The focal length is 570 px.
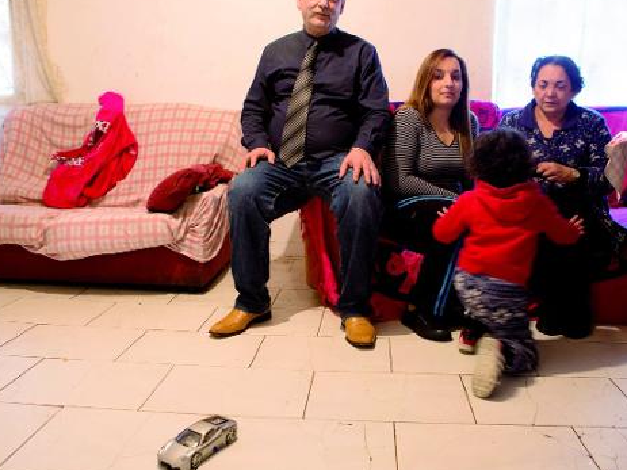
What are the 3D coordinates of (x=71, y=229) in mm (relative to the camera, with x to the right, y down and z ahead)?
(-1021, -24, 2392)

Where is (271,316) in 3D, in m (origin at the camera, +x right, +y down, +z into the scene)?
(-0.16, 0.32, 2.22)

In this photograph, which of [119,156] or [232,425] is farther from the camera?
[119,156]

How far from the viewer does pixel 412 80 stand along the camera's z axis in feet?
9.45

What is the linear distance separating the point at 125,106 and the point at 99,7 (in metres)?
0.54

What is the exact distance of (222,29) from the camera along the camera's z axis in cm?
295

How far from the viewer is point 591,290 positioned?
2.07m

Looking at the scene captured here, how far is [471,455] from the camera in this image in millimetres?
1303

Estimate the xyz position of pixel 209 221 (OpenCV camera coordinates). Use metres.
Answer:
(-0.45, -0.06, 2.43)

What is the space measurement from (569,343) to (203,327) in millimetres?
1296

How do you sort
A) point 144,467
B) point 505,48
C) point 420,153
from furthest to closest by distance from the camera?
point 505,48 > point 420,153 > point 144,467

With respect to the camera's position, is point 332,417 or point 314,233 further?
point 314,233

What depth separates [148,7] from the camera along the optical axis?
297cm

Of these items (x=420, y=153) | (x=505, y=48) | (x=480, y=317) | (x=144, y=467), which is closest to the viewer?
(x=144, y=467)

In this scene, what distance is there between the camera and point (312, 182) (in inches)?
83.7

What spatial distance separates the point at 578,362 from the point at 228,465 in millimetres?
1151

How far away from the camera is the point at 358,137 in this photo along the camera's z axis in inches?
82.6

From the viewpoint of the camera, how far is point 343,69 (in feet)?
7.05

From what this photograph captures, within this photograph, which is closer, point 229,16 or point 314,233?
point 314,233

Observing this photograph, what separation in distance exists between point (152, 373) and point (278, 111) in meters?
1.07

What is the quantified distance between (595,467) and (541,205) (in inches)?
28.6

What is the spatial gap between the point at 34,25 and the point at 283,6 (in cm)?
133

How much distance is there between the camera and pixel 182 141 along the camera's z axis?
9.38 ft
